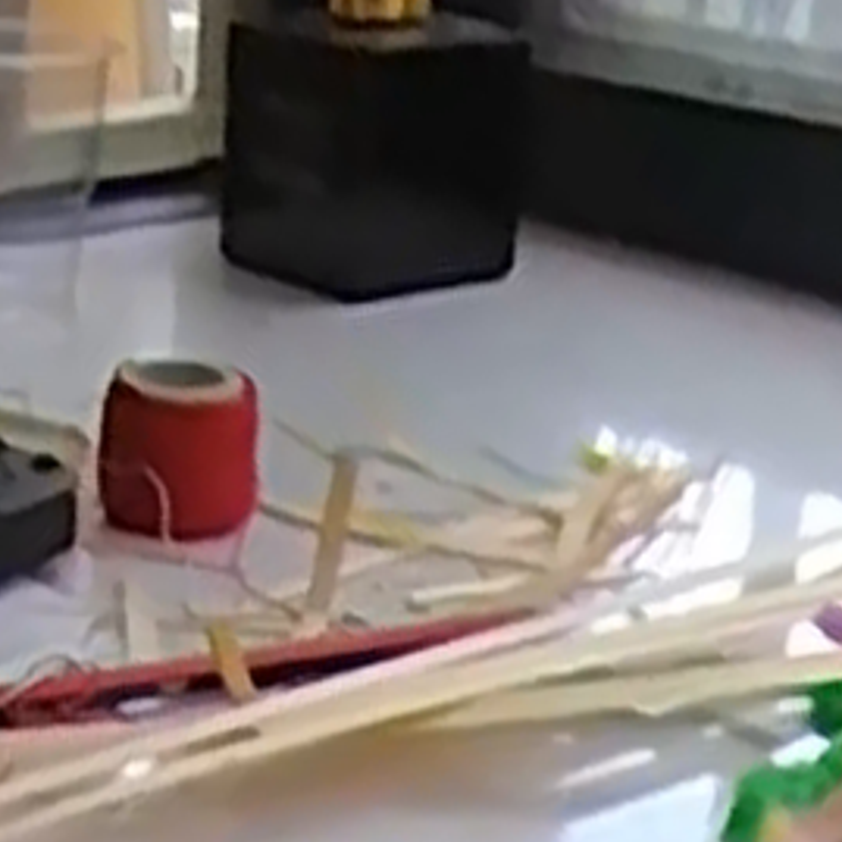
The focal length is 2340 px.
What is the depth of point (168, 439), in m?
0.496
